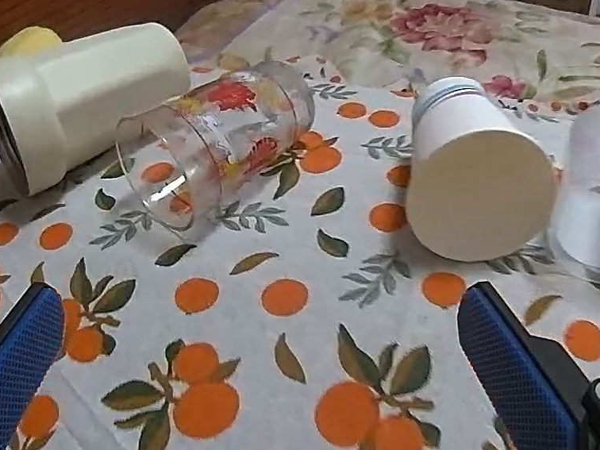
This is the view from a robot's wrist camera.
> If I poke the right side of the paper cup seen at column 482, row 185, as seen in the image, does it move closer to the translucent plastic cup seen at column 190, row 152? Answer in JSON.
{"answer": "yes"}
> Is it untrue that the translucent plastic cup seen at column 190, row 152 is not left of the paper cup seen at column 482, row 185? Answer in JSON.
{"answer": "yes"}
